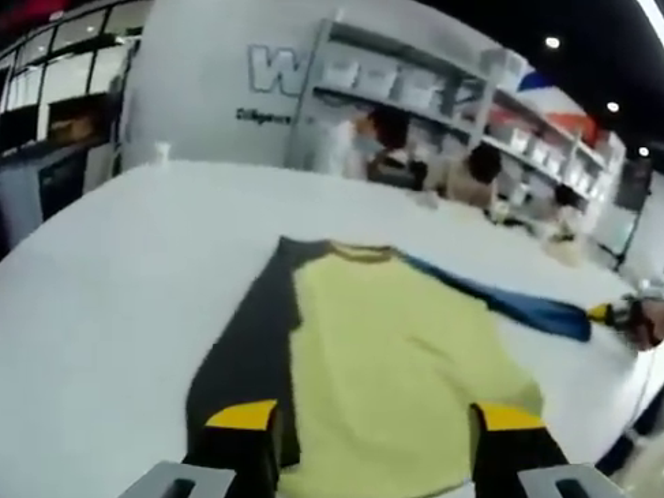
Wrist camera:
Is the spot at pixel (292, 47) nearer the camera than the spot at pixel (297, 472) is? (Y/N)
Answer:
N
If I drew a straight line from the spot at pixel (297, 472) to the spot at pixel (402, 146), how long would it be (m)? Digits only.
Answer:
1.50
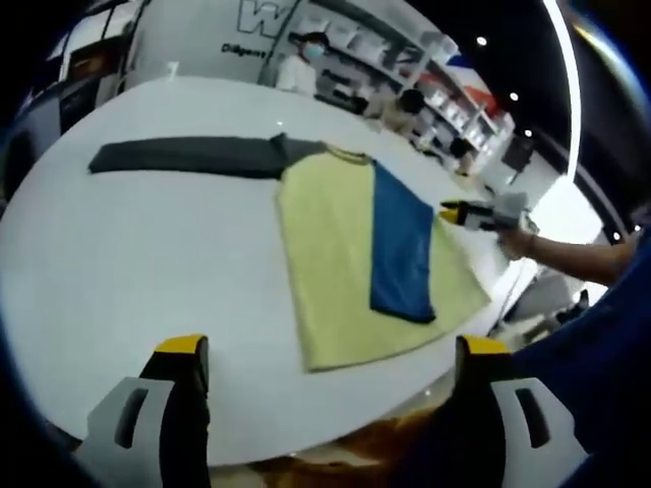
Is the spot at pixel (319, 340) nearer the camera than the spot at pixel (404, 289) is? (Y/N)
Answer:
Y
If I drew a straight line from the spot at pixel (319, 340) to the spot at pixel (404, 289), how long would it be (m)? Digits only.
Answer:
0.13
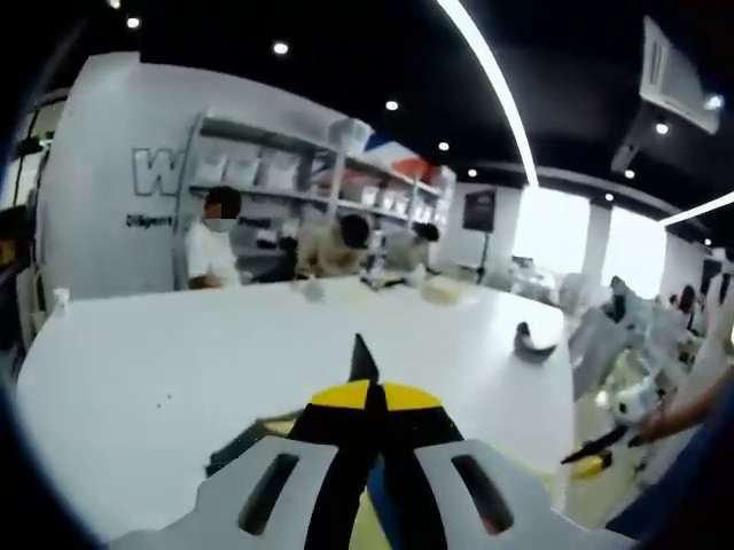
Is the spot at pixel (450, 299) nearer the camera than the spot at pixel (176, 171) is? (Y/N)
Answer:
Y
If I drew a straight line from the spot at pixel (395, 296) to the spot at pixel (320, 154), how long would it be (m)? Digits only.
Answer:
2.32
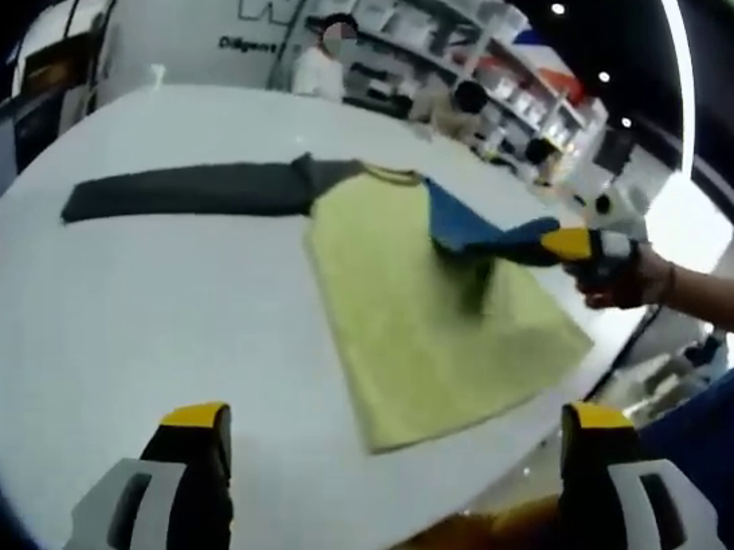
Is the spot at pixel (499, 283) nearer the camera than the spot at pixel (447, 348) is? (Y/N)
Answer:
N
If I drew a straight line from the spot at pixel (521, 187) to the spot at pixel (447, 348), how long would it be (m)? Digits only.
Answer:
1.20
